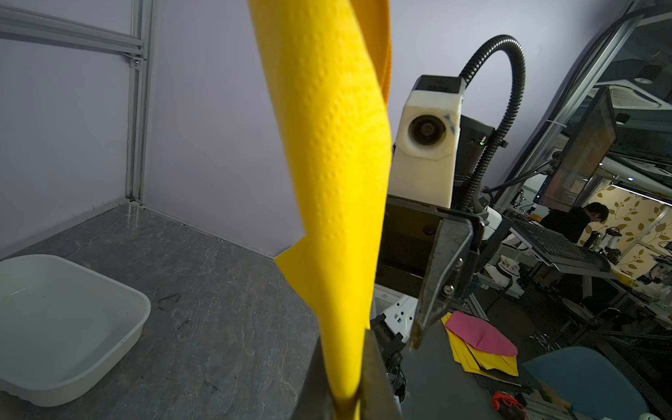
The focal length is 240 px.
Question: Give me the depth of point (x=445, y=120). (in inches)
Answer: 5.5 inches, roughly.

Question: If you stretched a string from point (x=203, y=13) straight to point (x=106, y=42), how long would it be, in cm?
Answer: I get 21.0 centimeters.

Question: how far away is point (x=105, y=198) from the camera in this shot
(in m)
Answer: Looks like 0.695 meters.

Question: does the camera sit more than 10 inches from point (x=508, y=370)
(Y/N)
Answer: Y.

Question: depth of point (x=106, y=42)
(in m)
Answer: It's about 0.526 meters away.

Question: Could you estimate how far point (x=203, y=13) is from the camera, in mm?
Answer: It's 588 millimeters away.

